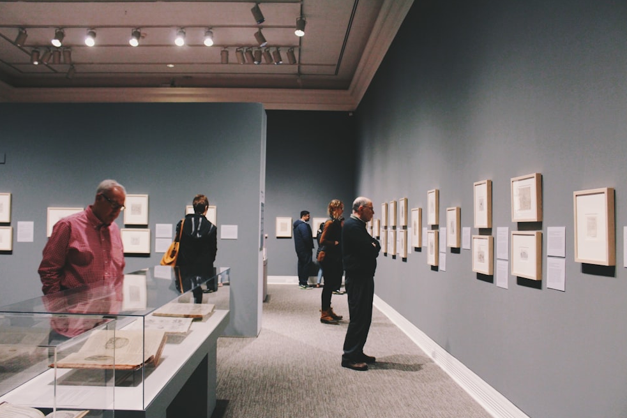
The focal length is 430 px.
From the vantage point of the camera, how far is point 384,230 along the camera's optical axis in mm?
7661

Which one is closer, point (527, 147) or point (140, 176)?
point (527, 147)

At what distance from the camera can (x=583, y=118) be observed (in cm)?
241

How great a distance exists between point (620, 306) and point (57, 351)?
2.42 meters

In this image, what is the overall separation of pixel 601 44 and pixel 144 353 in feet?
8.73

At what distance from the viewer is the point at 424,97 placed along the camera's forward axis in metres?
5.25

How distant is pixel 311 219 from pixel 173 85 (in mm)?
4792

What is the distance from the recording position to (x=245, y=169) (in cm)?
584

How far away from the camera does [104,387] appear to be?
1.45 m

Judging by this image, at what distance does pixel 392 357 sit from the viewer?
479 centimetres

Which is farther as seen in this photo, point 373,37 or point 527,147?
point 373,37

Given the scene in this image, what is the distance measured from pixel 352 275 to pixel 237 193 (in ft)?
7.25

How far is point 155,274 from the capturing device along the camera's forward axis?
2812 millimetres

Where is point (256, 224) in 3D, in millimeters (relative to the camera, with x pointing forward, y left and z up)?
(5836, 771, -215)

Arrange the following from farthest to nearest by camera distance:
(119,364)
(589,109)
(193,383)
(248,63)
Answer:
(248,63)
(193,383)
(589,109)
(119,364)

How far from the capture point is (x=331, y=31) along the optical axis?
7906 mm

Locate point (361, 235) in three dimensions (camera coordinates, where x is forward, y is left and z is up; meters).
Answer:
(4.26, -0.47, -0.26)

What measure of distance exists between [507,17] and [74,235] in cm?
342

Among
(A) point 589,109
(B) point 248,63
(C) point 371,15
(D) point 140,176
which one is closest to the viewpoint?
(A) point 589,109

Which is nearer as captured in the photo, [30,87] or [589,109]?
[589,109]

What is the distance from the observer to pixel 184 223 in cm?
496

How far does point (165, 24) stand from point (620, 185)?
299 inches

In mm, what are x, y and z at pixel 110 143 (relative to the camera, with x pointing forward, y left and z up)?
(5908, 2768, 889)
